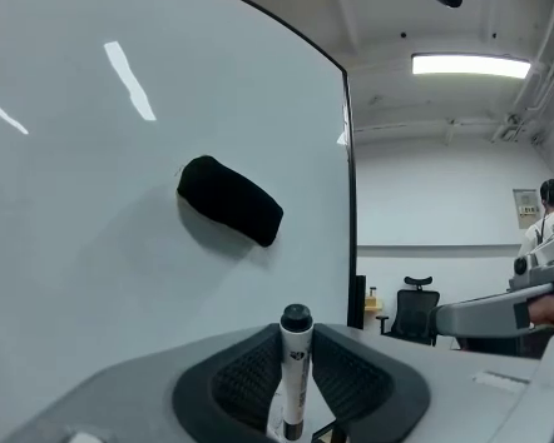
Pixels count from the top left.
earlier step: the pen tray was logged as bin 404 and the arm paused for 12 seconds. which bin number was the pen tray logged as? bin 404
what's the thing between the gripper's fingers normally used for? writing or drawing
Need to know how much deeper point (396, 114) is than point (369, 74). 1.4 ft.
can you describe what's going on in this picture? a gripper is holding a white marker with a dark cap in front of a big whiteboard that has a black eraser stuck on it. behind that there's a room with white walls, an empty office chair and a ceiling light, and someone is partly visible at the right edge.
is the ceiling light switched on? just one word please yes
